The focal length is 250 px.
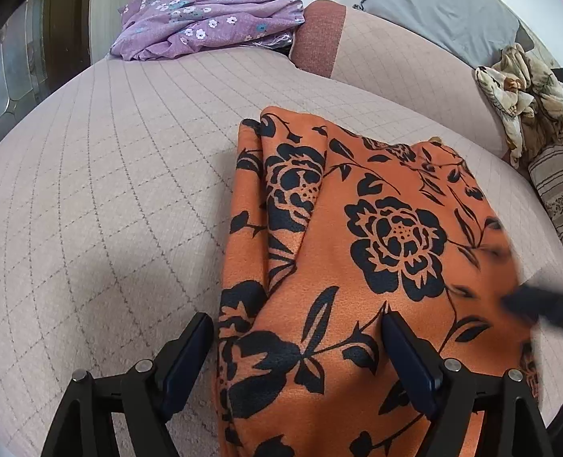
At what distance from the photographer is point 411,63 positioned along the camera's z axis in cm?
42.6

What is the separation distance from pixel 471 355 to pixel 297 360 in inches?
4.06

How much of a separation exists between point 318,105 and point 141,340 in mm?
345

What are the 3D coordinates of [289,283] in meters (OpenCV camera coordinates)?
(0.003, 0.023, 0.100)

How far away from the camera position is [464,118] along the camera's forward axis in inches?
18.72

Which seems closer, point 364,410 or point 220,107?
point 364,410

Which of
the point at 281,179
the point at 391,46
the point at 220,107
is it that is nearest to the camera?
the point at 281,179

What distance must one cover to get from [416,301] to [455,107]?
2.062ft

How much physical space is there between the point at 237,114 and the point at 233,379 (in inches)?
10.28

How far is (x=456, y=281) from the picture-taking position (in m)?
0.123

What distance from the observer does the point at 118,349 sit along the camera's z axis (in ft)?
0.314

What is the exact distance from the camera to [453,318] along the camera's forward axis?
10.8 cm

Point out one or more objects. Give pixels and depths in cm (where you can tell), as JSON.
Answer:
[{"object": "pale quilted cushion", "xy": [94, 181], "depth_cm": 16.0}, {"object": "purple floral garment", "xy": [207, 21]}]

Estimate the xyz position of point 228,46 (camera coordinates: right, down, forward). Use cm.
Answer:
(-12.2, -40.5, 42.8)

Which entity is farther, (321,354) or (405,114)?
(405,114)

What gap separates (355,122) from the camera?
31.5 centimetres

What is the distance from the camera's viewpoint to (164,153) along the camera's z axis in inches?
7.64

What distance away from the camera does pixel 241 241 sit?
0.118 meters
